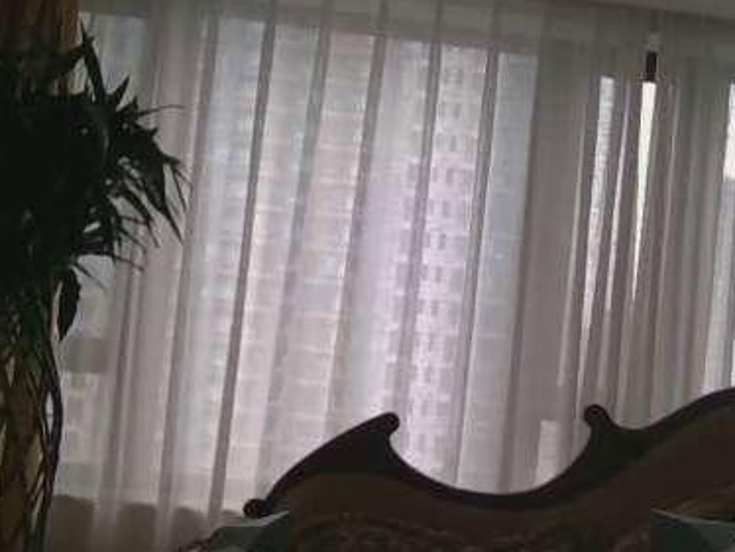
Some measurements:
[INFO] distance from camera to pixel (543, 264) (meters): 2.6
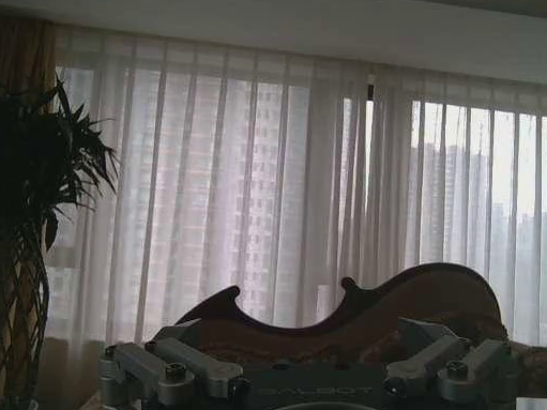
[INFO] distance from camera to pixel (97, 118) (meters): 2.5
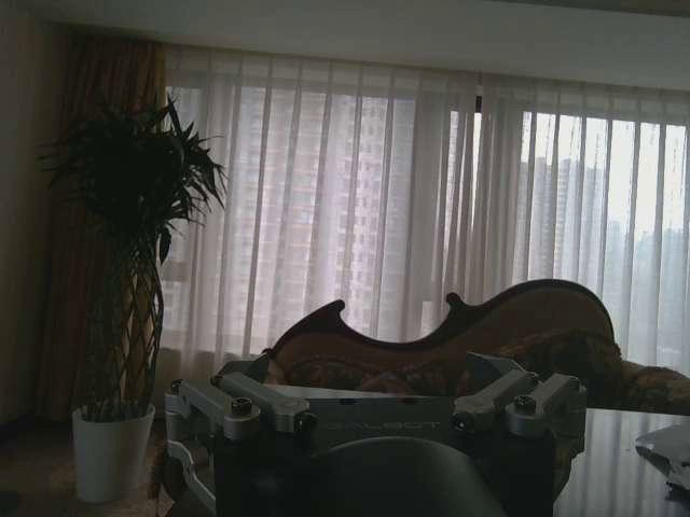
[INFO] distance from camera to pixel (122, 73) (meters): 2.5
